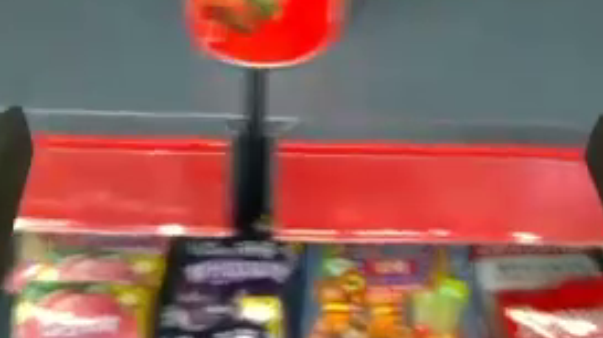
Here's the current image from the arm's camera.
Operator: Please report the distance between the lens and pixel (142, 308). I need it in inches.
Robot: Roughly 25.3 inches.
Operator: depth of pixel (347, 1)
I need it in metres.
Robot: I'd say 0.333 metres.
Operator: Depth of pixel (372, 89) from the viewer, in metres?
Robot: Depth: 0.294 metres.
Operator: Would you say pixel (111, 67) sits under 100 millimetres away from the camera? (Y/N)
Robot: N
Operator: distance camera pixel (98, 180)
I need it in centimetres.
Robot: Estimated at 28.0 centimetres.
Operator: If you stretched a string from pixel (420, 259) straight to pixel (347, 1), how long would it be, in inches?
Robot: Straight line: 16.0 inches.
